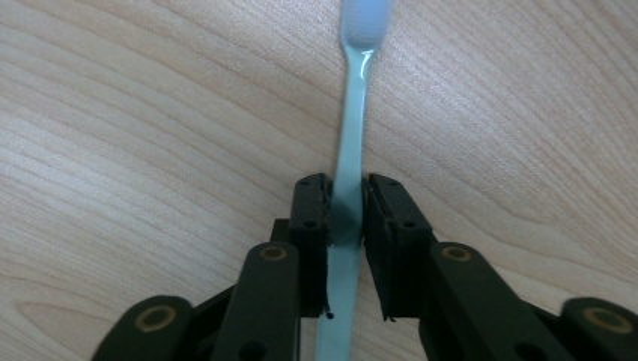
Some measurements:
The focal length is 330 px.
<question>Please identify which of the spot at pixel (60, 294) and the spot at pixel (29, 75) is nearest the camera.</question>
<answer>The spot at pixel (29, 75).</answer>
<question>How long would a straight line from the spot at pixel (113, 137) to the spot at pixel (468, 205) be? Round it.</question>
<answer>12 centimeters.</answer>
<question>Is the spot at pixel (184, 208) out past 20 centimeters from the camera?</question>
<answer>No.</answer>
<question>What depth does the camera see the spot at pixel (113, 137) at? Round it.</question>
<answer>10 centimeters.</answer>
